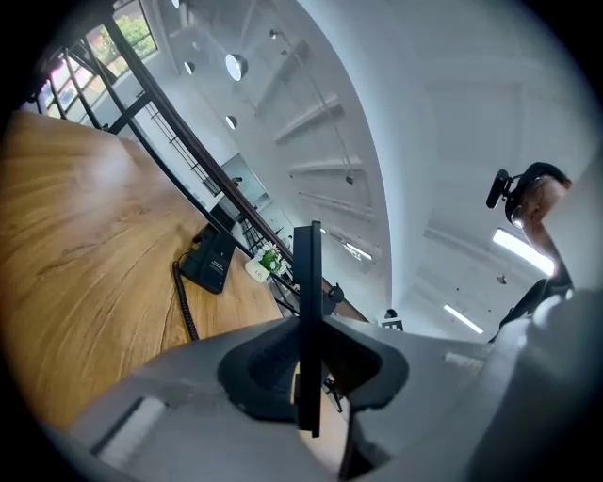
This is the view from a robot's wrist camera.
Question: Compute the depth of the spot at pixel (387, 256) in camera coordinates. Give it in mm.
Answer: about 2105 mm

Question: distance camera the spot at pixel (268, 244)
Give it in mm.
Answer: about 679 mm

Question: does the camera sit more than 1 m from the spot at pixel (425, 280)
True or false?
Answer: true

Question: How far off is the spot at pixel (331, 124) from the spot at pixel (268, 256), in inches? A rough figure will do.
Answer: about 120 in

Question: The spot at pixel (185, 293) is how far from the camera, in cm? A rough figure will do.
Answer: about 24 cm

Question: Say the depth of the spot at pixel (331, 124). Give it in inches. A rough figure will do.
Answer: about 92 in

